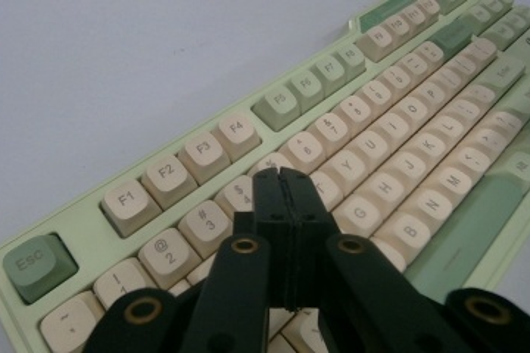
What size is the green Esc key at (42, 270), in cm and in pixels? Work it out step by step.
Physical span ≈ 1.9 cm
Edge pixels: (24, 243), (53, 287)
Apparent span = sqrt((53 - 24)^2 + (287 - 243)^2) = 53 px
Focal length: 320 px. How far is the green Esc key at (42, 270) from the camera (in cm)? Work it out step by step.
Distance from the camera = focal length * physical span / apparent span = 320 * 1.9 / 53 = 11.5 cm
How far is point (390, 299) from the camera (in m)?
0.05
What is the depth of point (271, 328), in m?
0.11
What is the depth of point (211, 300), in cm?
5.4
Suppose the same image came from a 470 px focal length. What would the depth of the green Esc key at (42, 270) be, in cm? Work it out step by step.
Distance from the camera = focal length * physical span / apparent span = 470 * 1.9 / 53 = 16.8 cm
